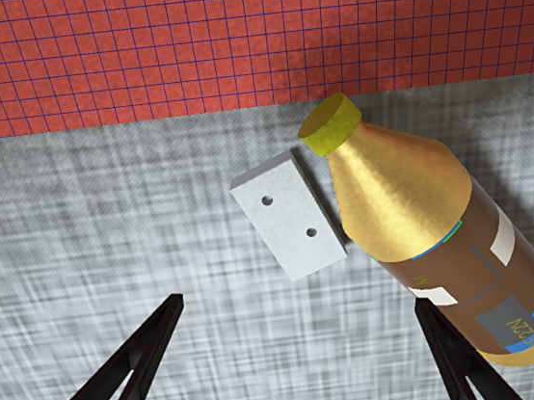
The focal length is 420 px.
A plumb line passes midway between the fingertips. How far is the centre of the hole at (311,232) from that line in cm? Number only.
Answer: 4.3
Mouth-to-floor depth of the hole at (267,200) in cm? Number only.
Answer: 0.7
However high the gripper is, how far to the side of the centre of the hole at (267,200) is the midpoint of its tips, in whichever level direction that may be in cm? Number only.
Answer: 1.9
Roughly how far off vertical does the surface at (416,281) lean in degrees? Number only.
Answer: 49
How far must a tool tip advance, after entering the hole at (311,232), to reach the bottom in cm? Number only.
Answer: 0.8
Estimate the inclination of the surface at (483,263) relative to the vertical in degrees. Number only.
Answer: 74
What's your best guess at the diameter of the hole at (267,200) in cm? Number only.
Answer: 0.7
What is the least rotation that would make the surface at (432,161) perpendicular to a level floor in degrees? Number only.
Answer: 31
